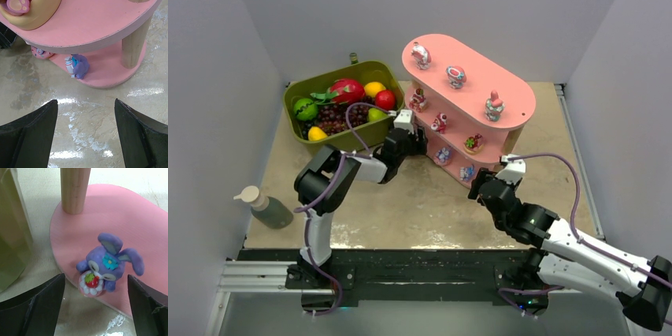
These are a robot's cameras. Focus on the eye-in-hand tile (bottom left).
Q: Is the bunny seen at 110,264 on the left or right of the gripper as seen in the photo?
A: In the photo, the bunny seen at 110,264 is found to the right of the gripper.
